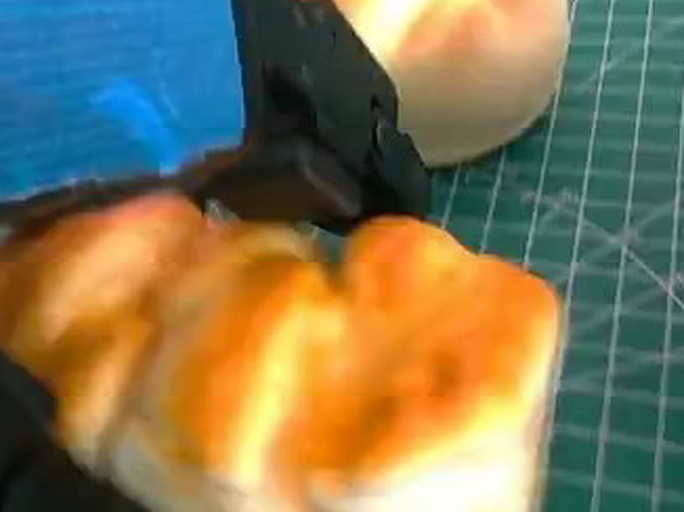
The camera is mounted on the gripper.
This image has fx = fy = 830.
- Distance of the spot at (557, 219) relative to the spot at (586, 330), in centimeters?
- 3.0 cm.
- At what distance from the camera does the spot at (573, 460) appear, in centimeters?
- 14.9 cm.
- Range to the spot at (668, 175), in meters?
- 0.191 m.
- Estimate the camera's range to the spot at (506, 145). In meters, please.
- 0.203 m.
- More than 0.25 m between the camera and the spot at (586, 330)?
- No.
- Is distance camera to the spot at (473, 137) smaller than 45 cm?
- Yes.
